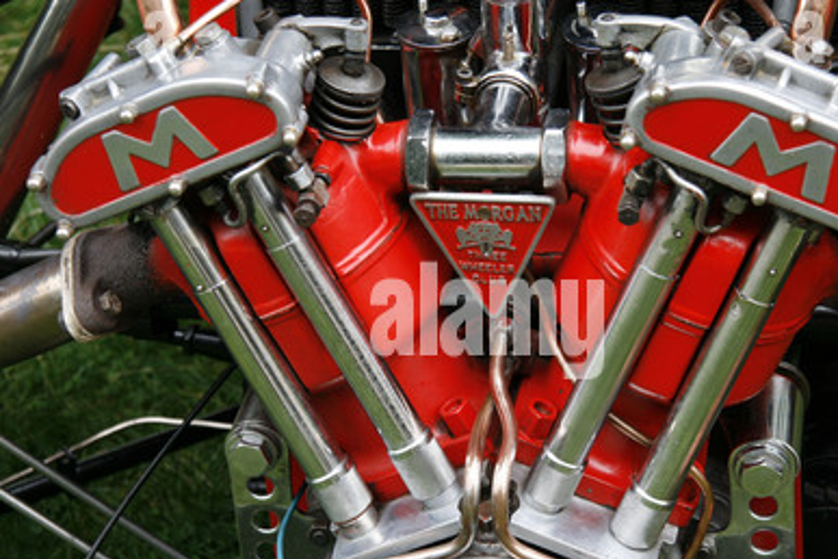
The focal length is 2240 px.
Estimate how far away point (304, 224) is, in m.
1.231
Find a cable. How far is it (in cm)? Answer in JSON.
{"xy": [128, 501], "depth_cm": 148.2}
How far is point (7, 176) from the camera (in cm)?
152.0
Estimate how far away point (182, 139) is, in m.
1.201
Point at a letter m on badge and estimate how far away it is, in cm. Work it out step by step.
Location: (778, 157)
Edge pixels: (728, 137), (830, 174)
Size in the image = sqrt((830 - 728)^2 + (174 - 137)^2) = 109 px
Real size: about 5.6 cm
Depth = focal length * real size / size in the image = 2240 * 5.6 / 109 = 115.1 cm
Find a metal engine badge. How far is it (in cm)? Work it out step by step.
Location: (486, 237)
Edge pixels: (412, 196), (527, 261)
Size in the image = sqrt((527 - 412)^2 + (261 - 196)^2) = 132 px
Real size: about 7.5 cm
Depth = focal length * real size / size in the image = 2240 * 7.5 / 132 = 127.3 cm
